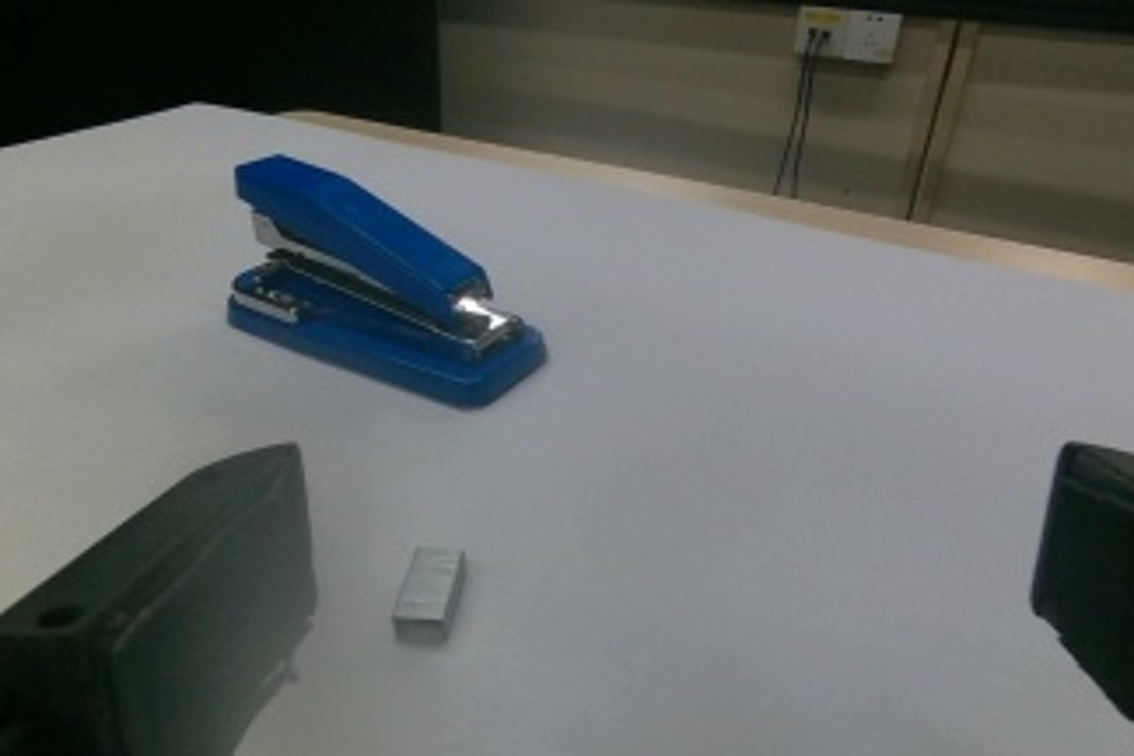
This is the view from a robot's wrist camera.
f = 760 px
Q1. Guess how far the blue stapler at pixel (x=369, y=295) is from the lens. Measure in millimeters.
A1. 284 millimeters

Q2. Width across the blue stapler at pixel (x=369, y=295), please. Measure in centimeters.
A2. 5.9 centimeters

